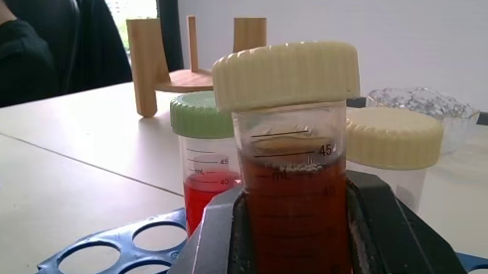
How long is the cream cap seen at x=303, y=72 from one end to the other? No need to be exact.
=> ~3 cm
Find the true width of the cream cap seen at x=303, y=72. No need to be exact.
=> ~1 cm
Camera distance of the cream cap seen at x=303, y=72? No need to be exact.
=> ~8 cm
